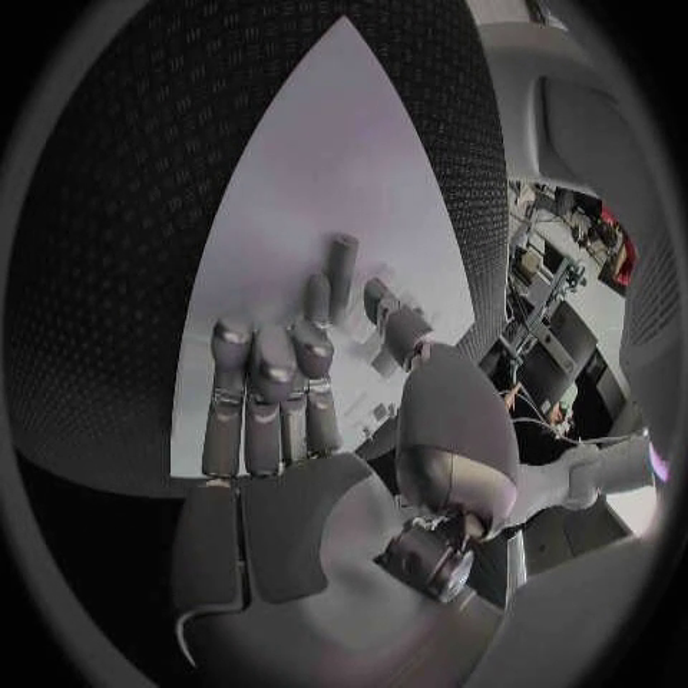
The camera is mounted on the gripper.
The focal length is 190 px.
1. Let me know the depth of point (x=214, y=159). In centimetres, please. Answer in a sentence.
I'd say 6 cm.
2. Let me know the depth of the cylinder located at (x=340, y=274). In centimetres, please. Answer in a sentence.
I'd say 12 cm.
3. Let me know the depth of point (x=466, y=285). In centimetres, please. Answer in a sentence.
I'd say 23 cm.
4. Let me know the depth of point (x=381, y=351). In centimetres, please. Answer in a sentence.
I'd say 18 cm.
5. Let me know the depth of point (x=334, y=284). In centimetres, please. Answer in a sentence.
I'd say 13 cm.
